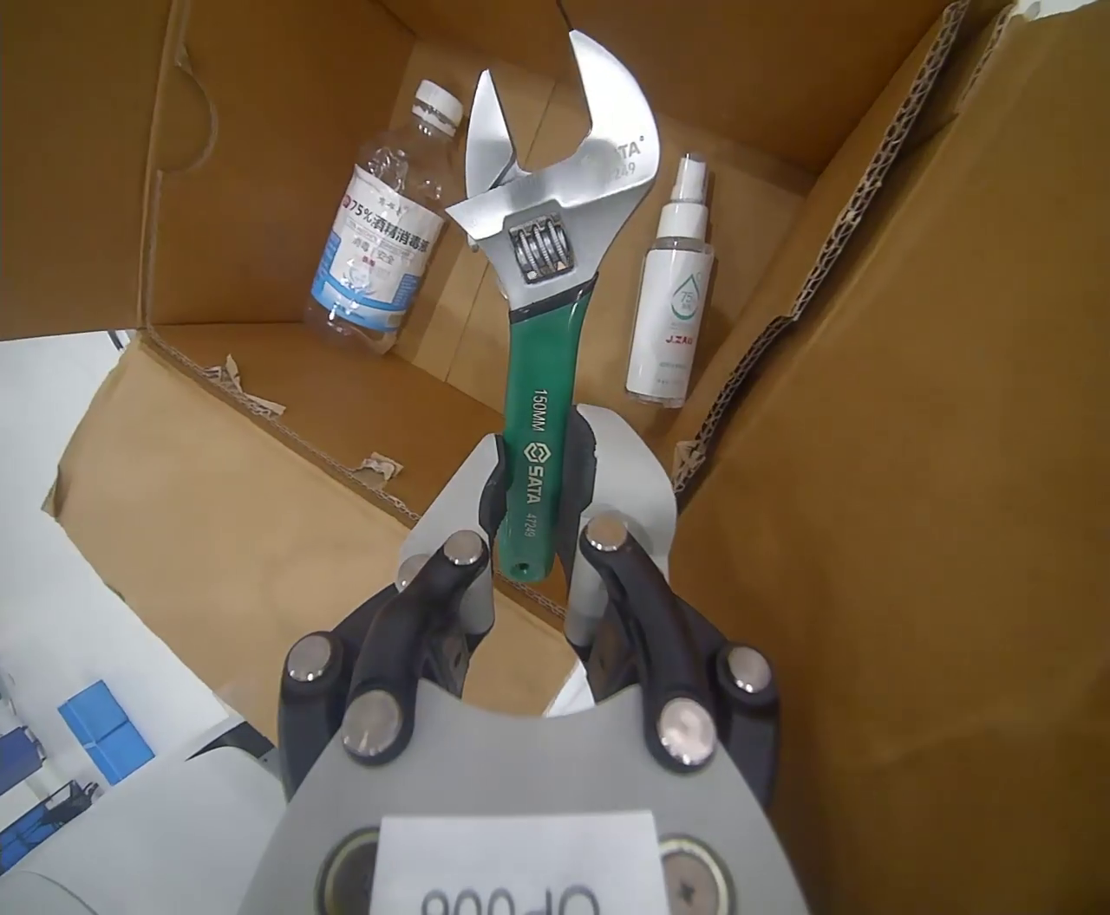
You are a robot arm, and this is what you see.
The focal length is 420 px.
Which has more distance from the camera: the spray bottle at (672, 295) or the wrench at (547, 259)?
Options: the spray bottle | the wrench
the spray bottle
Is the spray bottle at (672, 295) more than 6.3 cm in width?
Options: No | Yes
No
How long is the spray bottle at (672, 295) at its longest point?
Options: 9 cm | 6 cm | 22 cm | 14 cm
14 cm
